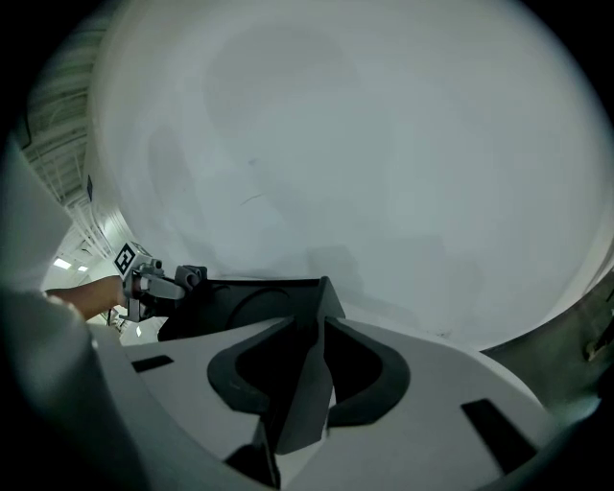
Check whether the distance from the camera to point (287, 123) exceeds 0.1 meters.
yep

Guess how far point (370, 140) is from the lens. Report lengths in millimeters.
142 millimeters

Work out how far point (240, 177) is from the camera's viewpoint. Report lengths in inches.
8.3 inches

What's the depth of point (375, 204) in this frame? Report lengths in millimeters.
187 millimeters

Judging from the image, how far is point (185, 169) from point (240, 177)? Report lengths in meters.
0.141 meters

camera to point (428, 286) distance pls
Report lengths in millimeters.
205 millimeters

